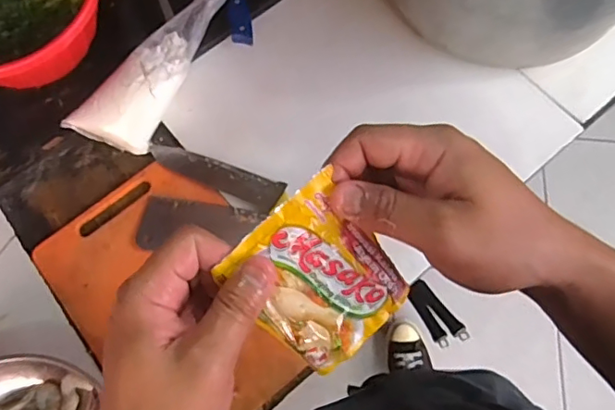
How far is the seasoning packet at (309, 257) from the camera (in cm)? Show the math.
Endpoints: (215, 282), (331, 166)
Actual size ≈ 8.7 cm
Apparent size = √((331 - 215)² + (282 - 166)²) = 164 px
Focal length ≈ 540 px
Distance = focal length × actual size / apparent size = 540 × 8.7 / 164 = 28.6 cm
